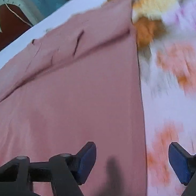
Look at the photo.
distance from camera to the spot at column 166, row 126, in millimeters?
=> That's 185mm.
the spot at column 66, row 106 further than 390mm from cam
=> no
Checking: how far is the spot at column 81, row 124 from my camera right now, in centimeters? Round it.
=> 26cm or so.
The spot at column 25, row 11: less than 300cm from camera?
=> yes
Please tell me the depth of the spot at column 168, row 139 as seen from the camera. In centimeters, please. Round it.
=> About 18cm.
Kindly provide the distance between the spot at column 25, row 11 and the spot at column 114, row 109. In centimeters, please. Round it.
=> Straight line: 172cm.
